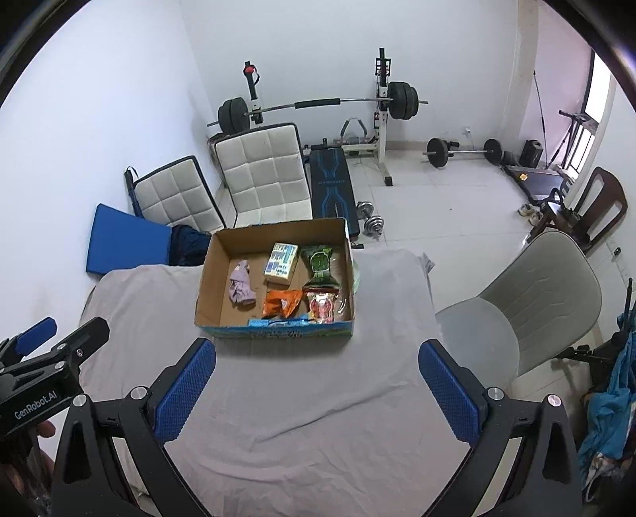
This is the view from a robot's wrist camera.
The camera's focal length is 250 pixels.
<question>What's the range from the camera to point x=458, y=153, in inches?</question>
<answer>81.4</answer>
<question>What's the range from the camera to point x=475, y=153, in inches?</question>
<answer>81.4</answer>
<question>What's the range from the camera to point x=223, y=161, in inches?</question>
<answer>39.9</answer>
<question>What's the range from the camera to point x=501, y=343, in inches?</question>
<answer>27.7</answer>
